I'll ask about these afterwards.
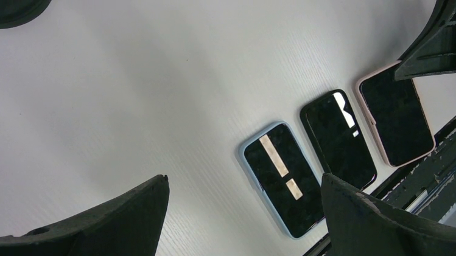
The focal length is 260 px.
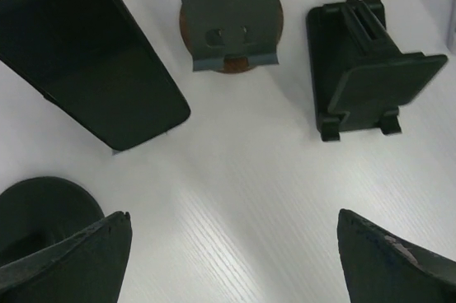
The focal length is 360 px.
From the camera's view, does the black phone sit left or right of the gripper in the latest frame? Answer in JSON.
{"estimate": "left"}

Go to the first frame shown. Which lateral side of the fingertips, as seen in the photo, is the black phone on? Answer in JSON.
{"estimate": "right"}

